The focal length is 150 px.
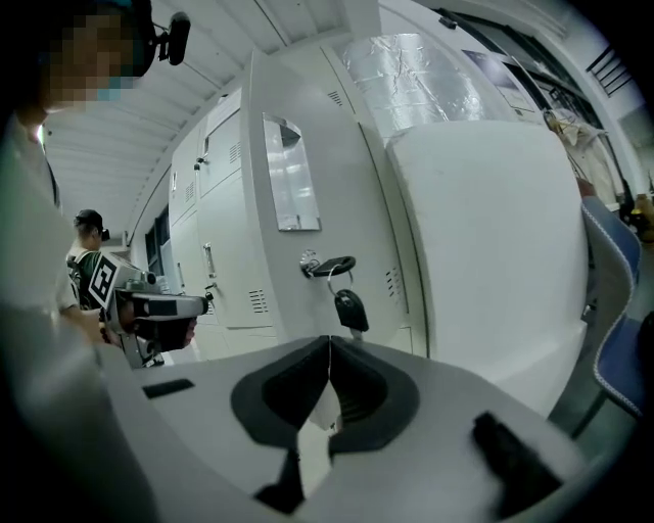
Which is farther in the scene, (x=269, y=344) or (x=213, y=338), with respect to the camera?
(x=213, y=338)

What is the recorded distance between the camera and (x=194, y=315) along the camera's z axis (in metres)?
0.156

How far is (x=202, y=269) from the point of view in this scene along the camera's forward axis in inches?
16.77

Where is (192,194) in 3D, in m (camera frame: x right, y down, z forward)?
(-0.510, -0.242, 0.440)

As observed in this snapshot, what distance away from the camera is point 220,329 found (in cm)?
42.4

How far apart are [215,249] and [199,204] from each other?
19.9cm

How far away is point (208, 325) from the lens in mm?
447

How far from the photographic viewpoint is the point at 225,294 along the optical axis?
1.282 ft

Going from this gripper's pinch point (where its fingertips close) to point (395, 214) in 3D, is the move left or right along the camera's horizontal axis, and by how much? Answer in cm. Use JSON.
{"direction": "right", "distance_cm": 12.4}

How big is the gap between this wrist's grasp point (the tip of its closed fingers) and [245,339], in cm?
41.7

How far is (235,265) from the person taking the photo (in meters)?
0.365

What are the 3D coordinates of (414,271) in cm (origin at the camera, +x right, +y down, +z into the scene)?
(15.4, 2.2, 25.8)

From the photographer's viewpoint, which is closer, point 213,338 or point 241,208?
point 241,208

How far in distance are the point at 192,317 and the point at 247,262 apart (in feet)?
0.656

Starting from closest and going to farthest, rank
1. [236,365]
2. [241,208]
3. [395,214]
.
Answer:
[236,365]
[395,214]
[241,208]

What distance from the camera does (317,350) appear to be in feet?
0.283

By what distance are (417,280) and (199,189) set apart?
699 mm

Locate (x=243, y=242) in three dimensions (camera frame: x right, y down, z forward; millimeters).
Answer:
(-210, -41, 350)

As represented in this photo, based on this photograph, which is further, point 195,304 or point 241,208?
point 241,208

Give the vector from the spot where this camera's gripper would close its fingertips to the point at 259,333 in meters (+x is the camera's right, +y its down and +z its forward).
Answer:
(-0.184, 0.149, 0.269)

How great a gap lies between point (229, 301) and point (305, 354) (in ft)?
1.381

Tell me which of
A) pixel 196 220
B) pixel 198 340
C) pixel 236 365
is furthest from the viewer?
pixel 198 340

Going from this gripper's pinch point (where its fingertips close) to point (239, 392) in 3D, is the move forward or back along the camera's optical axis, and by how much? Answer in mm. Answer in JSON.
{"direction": "back", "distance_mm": 69}

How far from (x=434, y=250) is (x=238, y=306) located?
0.472 meters

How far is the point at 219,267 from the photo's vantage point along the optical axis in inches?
15.11

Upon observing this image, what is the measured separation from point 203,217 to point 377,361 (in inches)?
22.55

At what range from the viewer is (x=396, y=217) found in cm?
25.4
